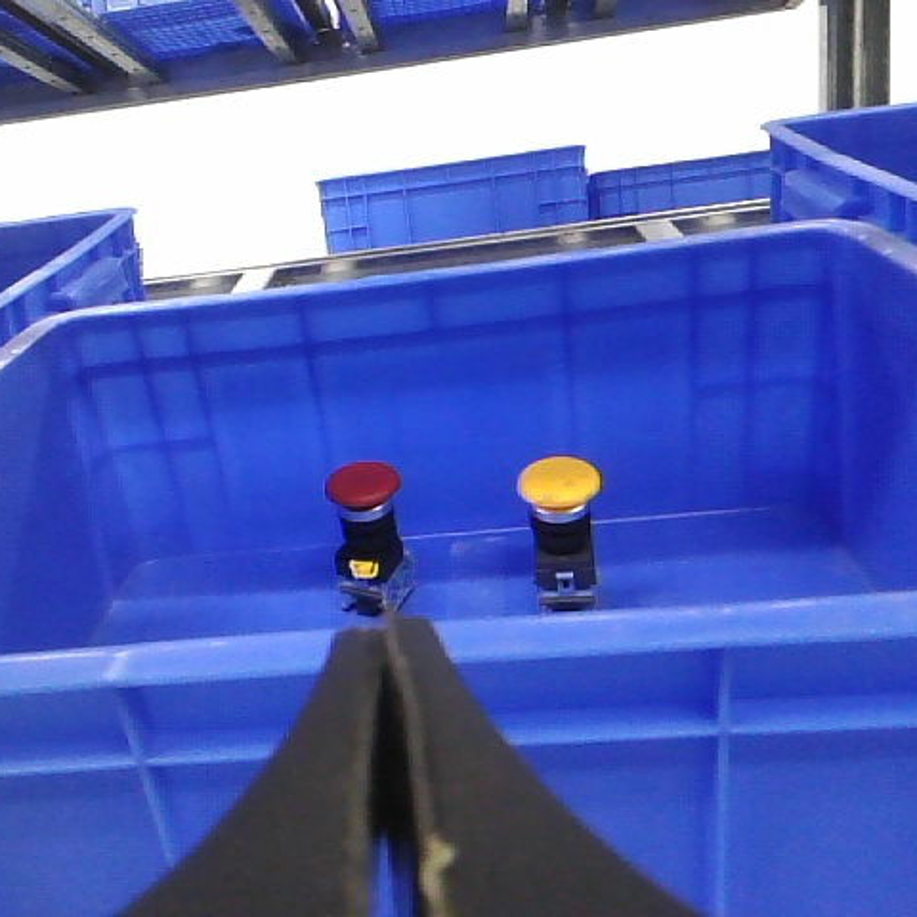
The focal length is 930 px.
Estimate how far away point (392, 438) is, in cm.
52.1
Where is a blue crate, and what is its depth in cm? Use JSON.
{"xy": [528, 190], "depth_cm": 142.9}
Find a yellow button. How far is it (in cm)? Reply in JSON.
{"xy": [560, 482], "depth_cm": 43.6}
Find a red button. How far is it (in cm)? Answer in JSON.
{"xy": [362, 486], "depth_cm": 46.5}
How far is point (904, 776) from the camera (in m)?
0.216
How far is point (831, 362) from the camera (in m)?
0.470
